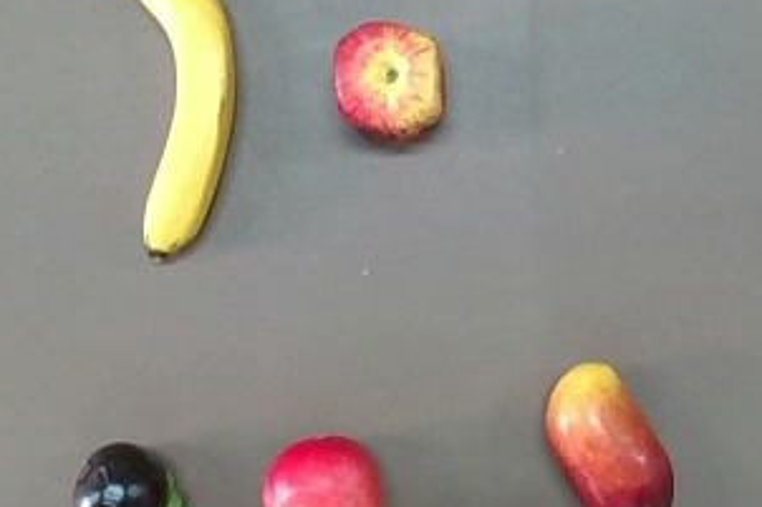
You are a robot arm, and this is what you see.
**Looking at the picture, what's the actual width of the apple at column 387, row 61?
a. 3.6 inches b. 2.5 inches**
b.

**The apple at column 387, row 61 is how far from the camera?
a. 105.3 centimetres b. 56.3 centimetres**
b.

